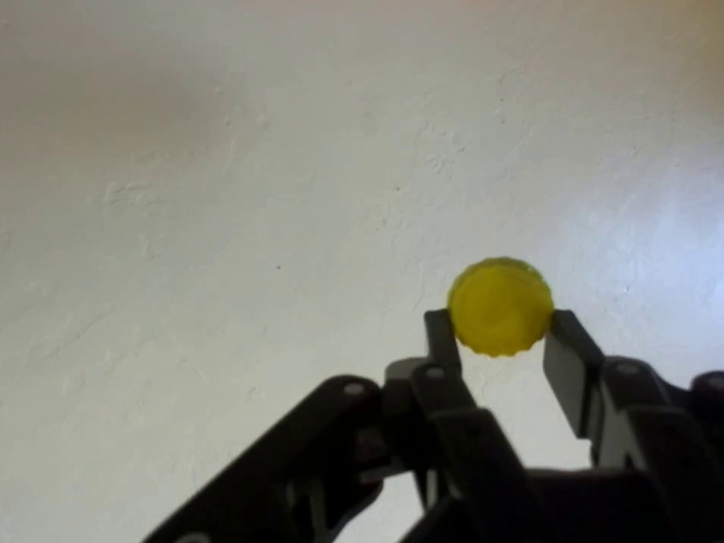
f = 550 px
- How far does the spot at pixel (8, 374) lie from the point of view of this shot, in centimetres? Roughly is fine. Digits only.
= 30
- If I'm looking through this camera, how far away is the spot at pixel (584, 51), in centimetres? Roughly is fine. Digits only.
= 44
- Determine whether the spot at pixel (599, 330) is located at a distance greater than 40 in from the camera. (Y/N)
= N
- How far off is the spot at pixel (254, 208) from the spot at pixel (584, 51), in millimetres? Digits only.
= 298
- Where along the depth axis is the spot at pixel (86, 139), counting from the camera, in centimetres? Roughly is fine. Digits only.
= 29
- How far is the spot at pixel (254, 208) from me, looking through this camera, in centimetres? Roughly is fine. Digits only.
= 34
